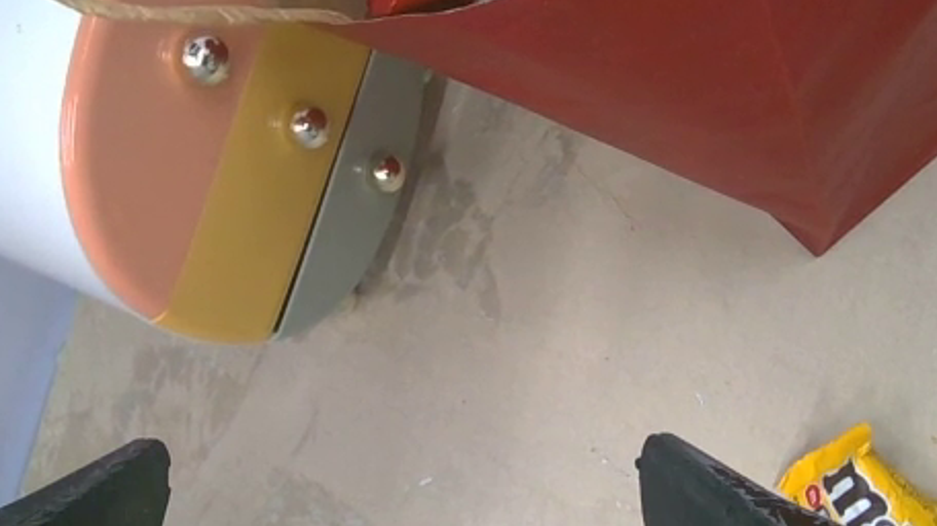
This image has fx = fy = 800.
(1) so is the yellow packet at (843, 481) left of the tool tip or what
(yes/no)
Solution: No
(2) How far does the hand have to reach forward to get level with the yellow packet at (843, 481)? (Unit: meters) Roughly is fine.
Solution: Around 0.11 meters
